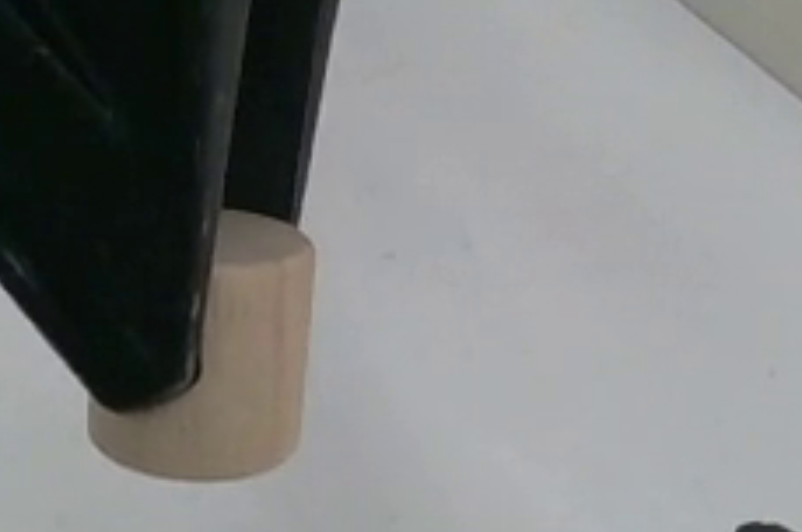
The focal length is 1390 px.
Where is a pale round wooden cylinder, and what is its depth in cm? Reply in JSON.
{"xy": [232, 428], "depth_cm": 17.8}
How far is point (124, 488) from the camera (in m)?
0.451
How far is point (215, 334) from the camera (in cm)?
17.2
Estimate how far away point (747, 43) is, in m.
0.648
